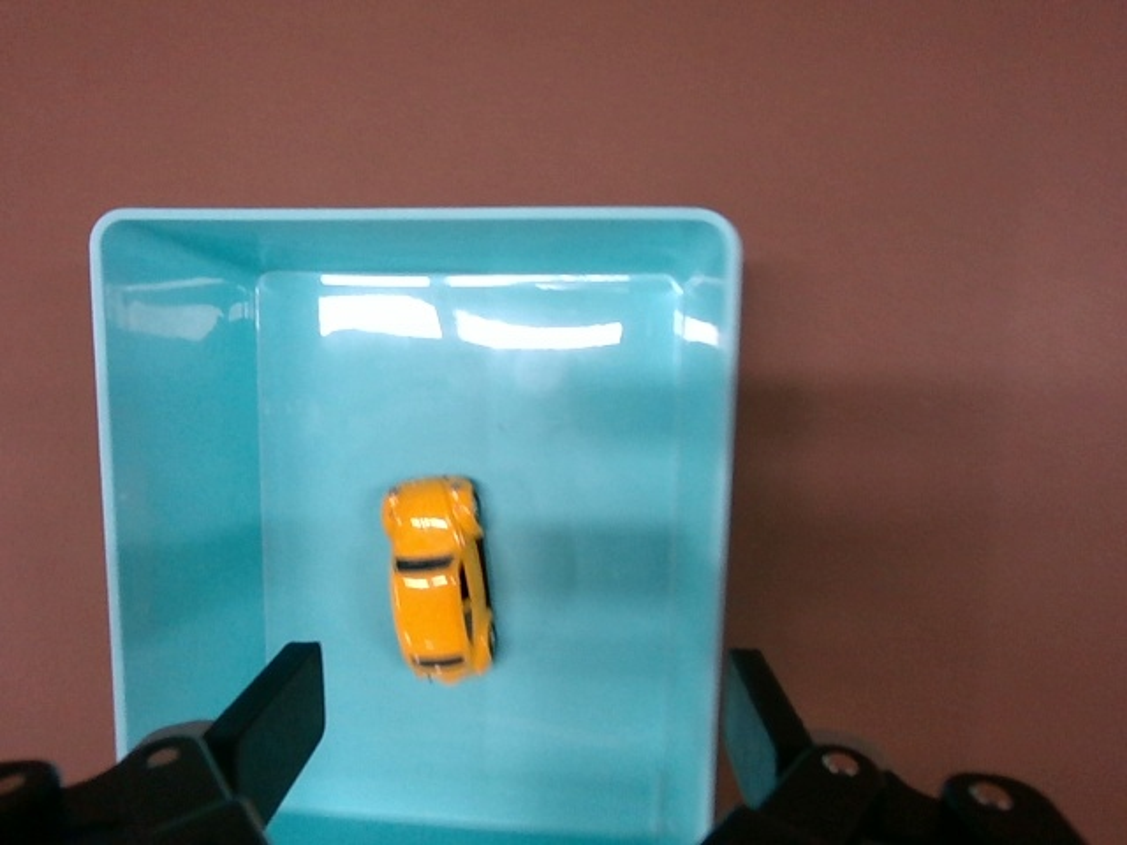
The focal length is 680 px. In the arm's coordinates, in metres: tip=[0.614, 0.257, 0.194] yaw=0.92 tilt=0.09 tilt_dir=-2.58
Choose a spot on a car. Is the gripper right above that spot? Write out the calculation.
Car: at (441, 585)
Spot straight below the gripper: (581, 528)
Gap right in the image ≈ -0.065 m
Gap up in the image ≈ -0.019 m
Image right, in the arm's axes = (cos(yaw), sin(yaw)) = (cos(0.92), sin(0.92)) = (0.606, 0.796)
Image up, in the arm's axes = (-sin(yaw), cos(yaw)) = (-0.796, 0.606)
Move = gap right * image right + gap up * image up = -0.065 * (0.606, 0.796) + (-0.019) * (-0.796, 0.606) = (-0.024, -0.063) m
Target = tip + move = (0.614, 0.257) + (-0.024, -0.063) = (0.590, 0.194) m
Distance to move = sqrt((-0.024)^2 + (-0.063)^2) = 0.067 m
Lined up (within 0.02 m)? 0.067 >= 0.02, so no
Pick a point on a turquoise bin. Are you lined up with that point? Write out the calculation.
Turquoise bin: at (300, 361)
Spot straight below the gripper: (581, 528)
Gap right in the image ≈ -0.148 m
Gap up in the image ≈ 0.090 m
Image right, in the arm's axes = (cos(yaw), sin(yaw)) = (cos(0.92), sin(0.92)) = (0.606, 0.796)
Image up, in the arm's axes = (-sin(yaw), cos(yaw)) = (-0.796, 0.606)
Move = gap right * image right + gap up * image up = -0.148 * (0.606, 0.796) + 0.090 * (-0.796, 0.606) = (-0.161, -0.063) m
Target = tip + move = (0.614, 0.257) + (-0.161, -0.063) = (0.453, 0.194) m
Distance to move = sqrt((-0.161)^2 + (-0.063)^2) = 0.173 m
Lined up (within 0.02 m)? 0.173 >= 0.02, so no
